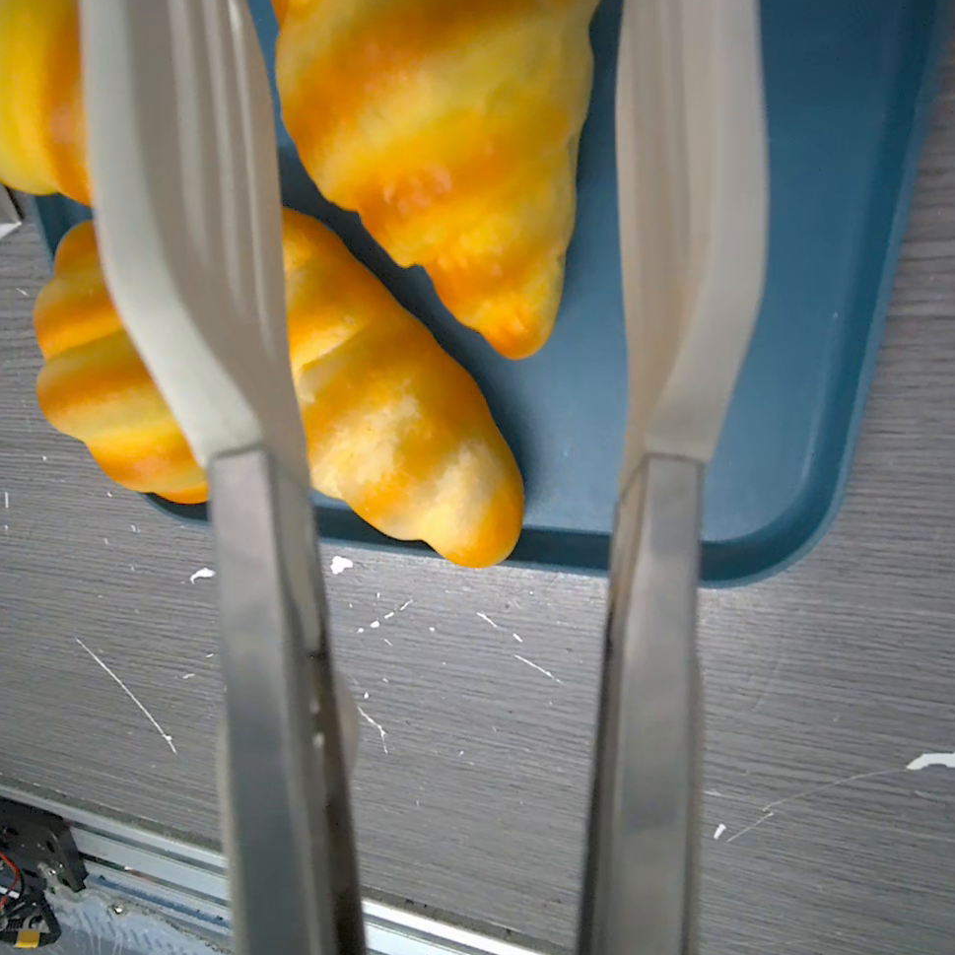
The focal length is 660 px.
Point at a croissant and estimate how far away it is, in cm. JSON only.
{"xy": [431, 47], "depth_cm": 13.4}
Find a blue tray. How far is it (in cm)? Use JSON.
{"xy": [857, 6], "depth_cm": 14.9}
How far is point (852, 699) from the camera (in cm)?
22.7
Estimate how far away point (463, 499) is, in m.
0.20
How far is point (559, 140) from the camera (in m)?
0.15
